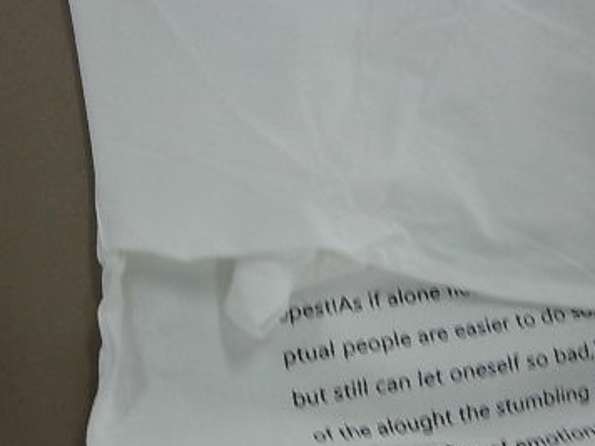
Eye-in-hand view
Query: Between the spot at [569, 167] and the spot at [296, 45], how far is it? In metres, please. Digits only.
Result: 0.150
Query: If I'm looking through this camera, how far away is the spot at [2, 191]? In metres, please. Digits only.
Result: 0.370
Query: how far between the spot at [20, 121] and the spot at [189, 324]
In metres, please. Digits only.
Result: 0.130
